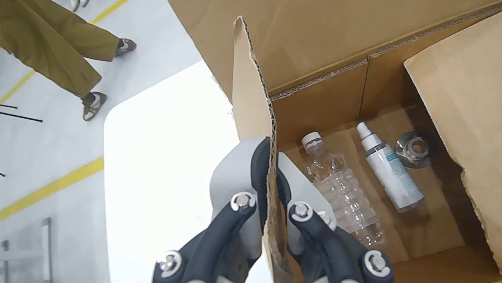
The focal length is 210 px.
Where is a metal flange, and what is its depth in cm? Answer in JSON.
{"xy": [414, 149], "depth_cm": 31.8}
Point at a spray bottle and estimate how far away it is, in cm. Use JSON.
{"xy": [392, 175], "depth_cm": 28.6}
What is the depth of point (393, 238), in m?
0.301
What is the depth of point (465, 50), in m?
0.188
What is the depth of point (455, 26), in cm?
19.2
